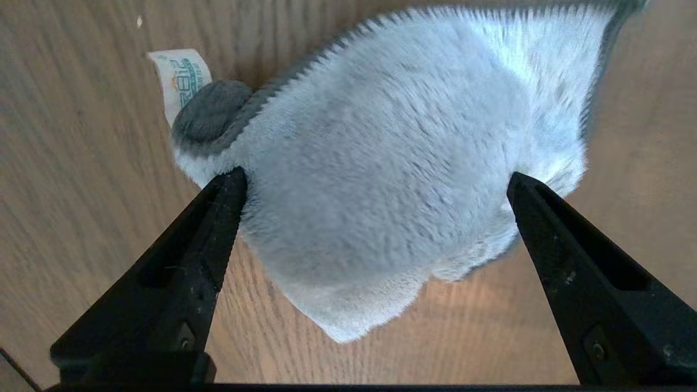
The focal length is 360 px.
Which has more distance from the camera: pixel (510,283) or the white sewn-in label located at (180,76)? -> pixel (510,283)
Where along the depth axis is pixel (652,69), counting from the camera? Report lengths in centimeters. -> 13.0
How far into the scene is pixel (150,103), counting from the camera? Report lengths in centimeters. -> 14.1
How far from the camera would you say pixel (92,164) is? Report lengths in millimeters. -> 157
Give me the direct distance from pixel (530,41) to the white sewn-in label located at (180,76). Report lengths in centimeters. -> 12.6
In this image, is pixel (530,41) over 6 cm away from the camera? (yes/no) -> Yes
